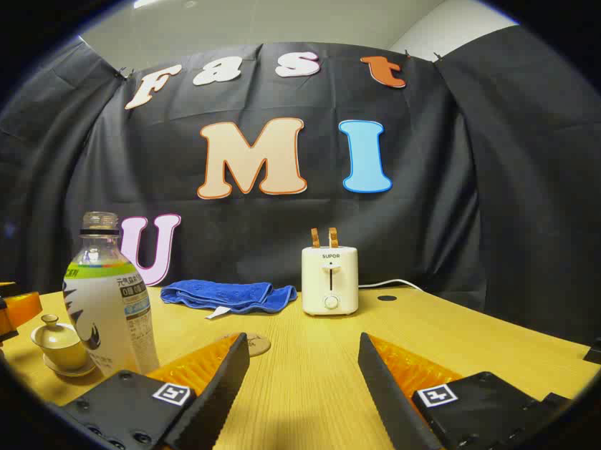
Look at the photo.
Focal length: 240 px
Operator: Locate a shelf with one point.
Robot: not found
Operator: Locate the toaster and estimate the distance from the camera (m).
Robot: 330,280, 0.466 m
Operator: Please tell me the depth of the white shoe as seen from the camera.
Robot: white shoe not found
Operator: How far into the scene is the coaster at 259,344, counting from the camera?
Robot: 0.316 m
Operator: Are the camera and the spot at 409,240 less than 1 m apart? Return a boolean.
Robot: true
